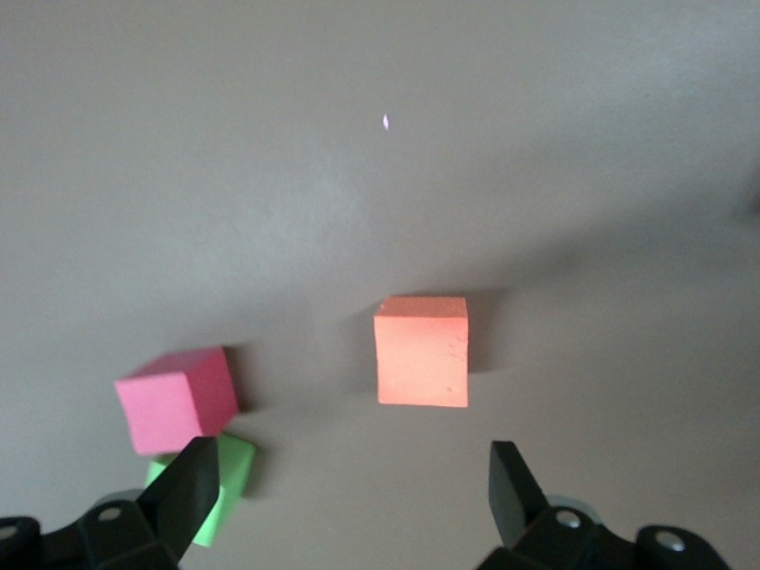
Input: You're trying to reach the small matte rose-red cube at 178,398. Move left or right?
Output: Left.
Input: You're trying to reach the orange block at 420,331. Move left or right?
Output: Right.
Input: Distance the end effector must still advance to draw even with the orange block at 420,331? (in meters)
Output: Approximately 0.136 m.
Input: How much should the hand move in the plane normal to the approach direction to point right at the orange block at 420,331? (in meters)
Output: 0.034 m right; 0.024 m up.
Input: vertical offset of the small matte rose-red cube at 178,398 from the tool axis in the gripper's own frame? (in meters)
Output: 0.032 m down.
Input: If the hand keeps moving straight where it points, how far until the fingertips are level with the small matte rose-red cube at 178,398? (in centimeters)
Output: Approximately 16.8 cm.
